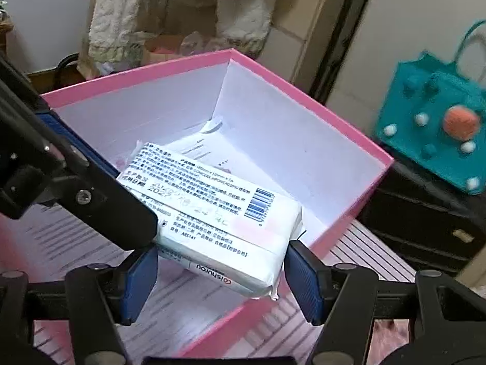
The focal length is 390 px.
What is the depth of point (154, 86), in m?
0.349
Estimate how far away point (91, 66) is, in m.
1.416
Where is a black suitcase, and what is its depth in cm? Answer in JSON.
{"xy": [435, 225], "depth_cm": 77.8}
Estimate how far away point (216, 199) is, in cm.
15.1
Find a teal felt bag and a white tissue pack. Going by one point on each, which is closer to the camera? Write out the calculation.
Teal felt bag: pixel (456, 127), depth: about 68.3 cm
White tissue pack: pixel (222, 225), depth: about 14.4 cm
Comparison: 14.4 < 68.3
Answer: white tissue pack
